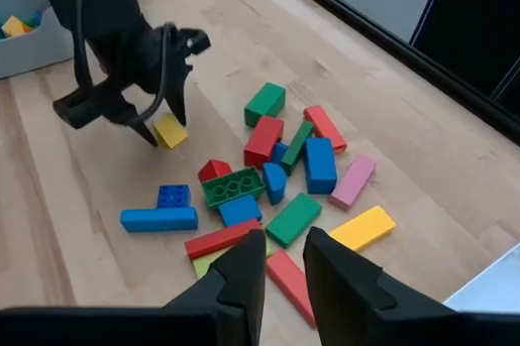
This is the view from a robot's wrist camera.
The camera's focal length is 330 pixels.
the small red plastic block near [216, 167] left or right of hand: left
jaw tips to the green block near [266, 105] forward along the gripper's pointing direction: 13.1 in
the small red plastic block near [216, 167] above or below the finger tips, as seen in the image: above
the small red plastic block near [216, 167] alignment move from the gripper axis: left: 2.3 in and down: 2.4 in
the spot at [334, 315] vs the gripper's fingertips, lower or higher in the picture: lower
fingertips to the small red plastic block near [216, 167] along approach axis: 10.2 in
